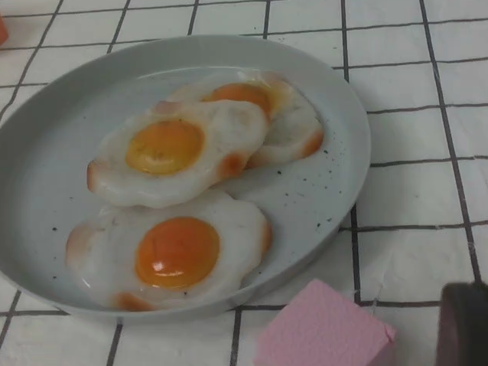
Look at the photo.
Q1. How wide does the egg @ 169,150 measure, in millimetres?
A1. Approximately 88 millimetres

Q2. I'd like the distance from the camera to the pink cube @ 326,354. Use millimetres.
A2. Approximately 222 millimetres

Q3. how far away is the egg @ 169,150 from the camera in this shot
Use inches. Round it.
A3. Approximately 13 inches

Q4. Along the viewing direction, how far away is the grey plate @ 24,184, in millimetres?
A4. Approximately 343 millimetres

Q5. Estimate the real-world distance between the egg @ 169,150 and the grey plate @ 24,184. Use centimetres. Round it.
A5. Approximately 8 centimetres

